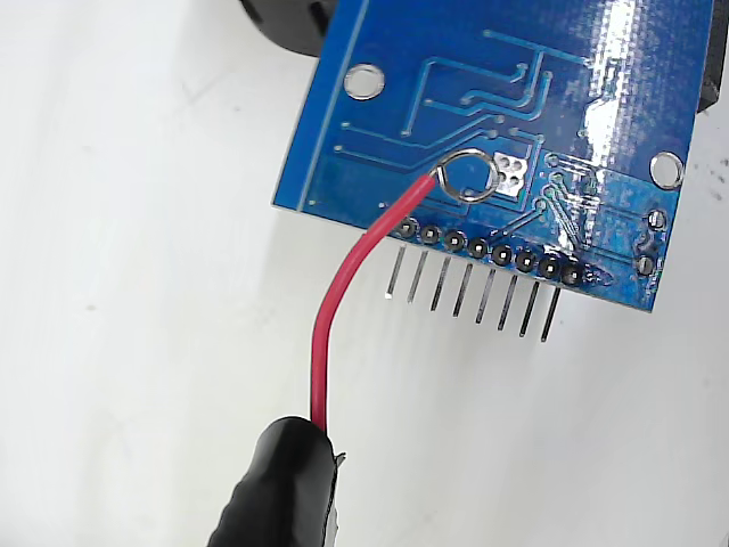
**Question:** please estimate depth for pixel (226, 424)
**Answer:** 0.255 meters

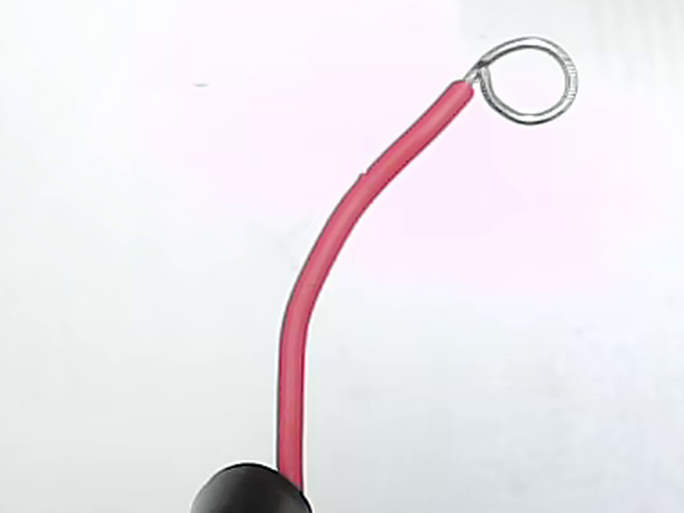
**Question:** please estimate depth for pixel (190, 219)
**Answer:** 0.257 meters

